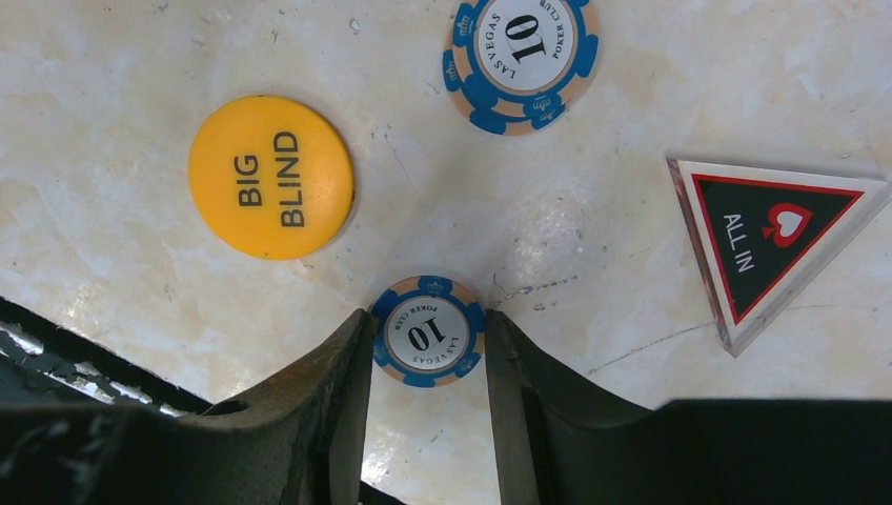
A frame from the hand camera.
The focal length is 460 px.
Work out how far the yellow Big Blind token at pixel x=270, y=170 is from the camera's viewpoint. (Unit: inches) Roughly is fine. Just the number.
5
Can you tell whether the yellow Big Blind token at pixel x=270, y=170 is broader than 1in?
yep
